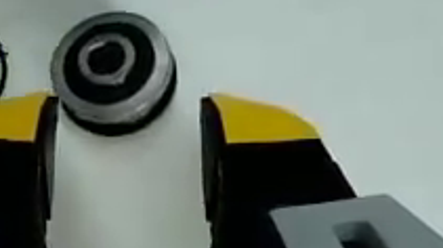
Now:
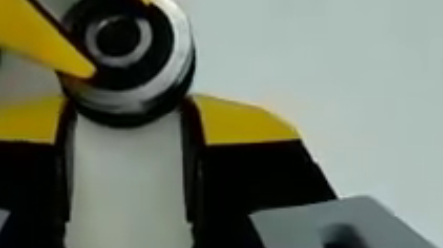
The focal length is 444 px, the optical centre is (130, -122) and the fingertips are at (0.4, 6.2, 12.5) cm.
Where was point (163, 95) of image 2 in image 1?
[145, 105]
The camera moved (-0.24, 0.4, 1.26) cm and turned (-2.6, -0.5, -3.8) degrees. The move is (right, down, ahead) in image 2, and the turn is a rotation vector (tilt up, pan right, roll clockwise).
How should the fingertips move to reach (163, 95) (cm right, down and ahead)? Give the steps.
In image 1: (145, 105)
Lens distortion: too large to triangulate
Depth by eye ≈ 11.1 cm
Right of the camera ≈ 0.9 cm
Down from the camera ≈ 5.9 cm
Offset = (right, down, depth) − fingertips = (0.9, 5.9, 11.1) − (0.4, 6.2, 12.5) = (0.5, -0.3, -1.4) cm
Between the fingers? yes
